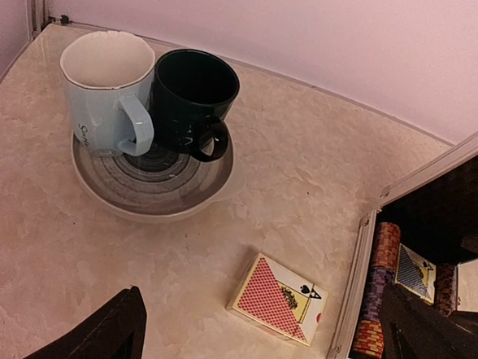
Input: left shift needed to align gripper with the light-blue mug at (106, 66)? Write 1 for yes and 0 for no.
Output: 1
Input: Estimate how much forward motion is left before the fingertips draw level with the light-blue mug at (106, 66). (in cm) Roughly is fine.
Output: 19 cm
